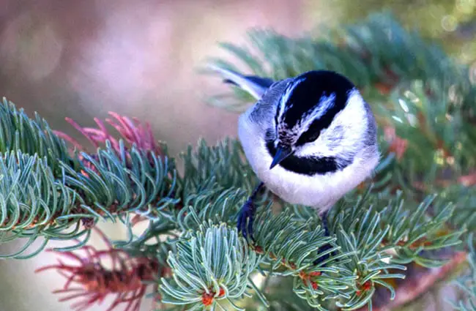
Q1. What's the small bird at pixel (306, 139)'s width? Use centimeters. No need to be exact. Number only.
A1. 5

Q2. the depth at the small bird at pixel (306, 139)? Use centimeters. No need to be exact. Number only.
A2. 28

